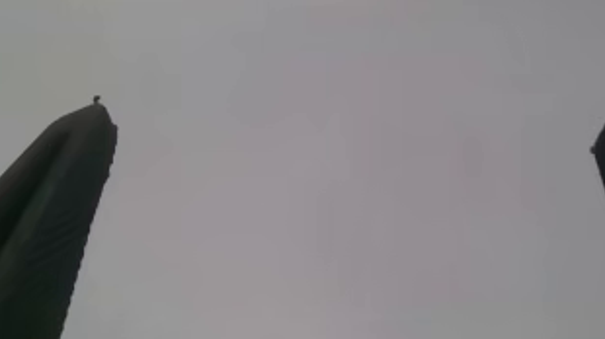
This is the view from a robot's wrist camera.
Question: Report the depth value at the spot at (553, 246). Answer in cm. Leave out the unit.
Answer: 28.9

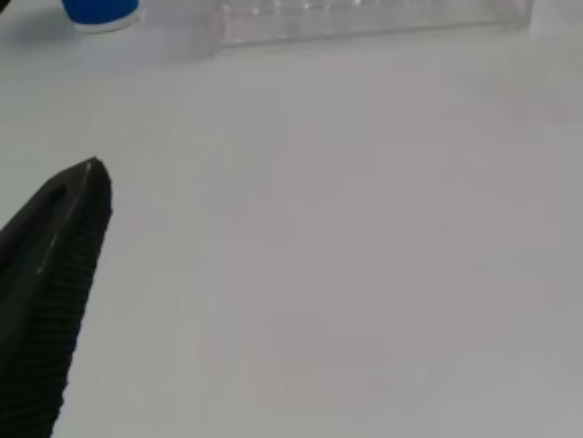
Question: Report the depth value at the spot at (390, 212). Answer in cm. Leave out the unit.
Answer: 33.6

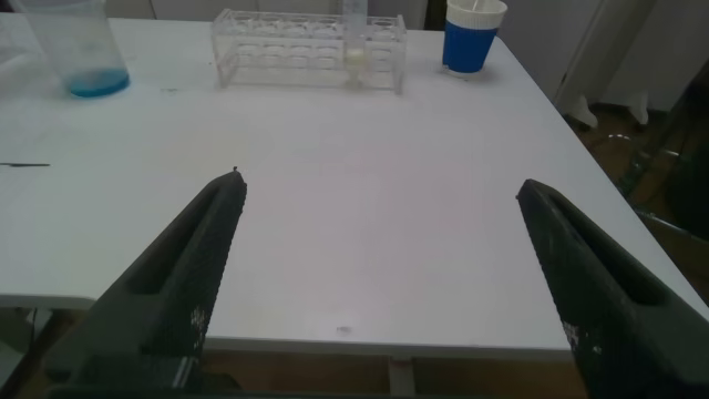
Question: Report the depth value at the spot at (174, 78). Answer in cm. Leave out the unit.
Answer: 48.2

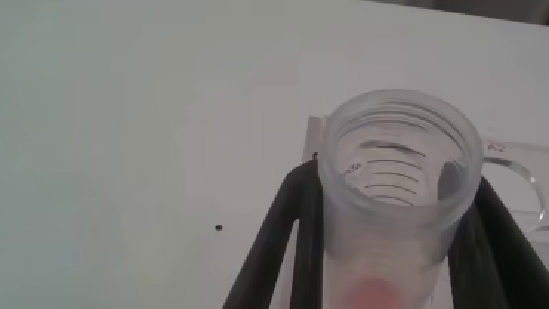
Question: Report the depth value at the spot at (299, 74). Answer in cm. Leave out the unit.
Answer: 26.9

